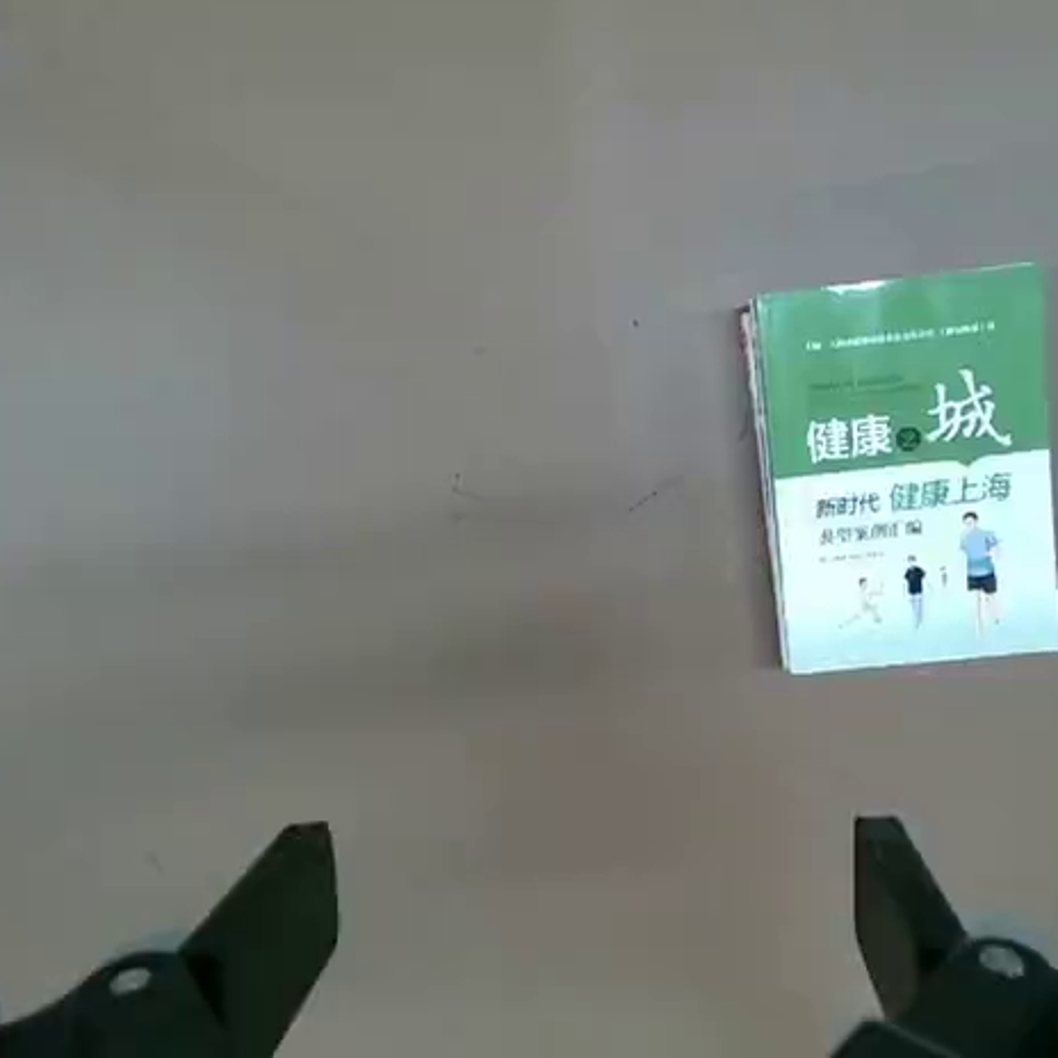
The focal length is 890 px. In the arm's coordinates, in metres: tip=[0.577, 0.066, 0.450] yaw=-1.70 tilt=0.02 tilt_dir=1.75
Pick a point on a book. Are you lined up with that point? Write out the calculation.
Book: at (899, 391)
Going straight down, the gripper lands at: (655, 515)
Gap right in the picture ≈ 0.150 m
Gap up in the picture ≈ 0.080 m
Picture right, in the arm's axes = (cos(yaw), sin(yaw)) = (cos(-1.70), sin(-1.70)) = (-0.129, -0.992)
Picture up, in the arm's axes = (-sin(yaw), cos(yaw)) = (0.992, -0.129)
Move = gap right · picture right + gap up · picture up = 0.150 · (-0.129, -0.992) + 0.080 · (0.992, -0.129) = (0.060, -0.159) m
Goal = tip + move = (0.577, 0.066) + (0.060, -0.159) = (0.637, -0.093) m
Length of the move = √(0.060² + (-0.159)²) = 0.170 m
Lined up (within 0.02 m)? 0.170 ≥ 0.02, so no
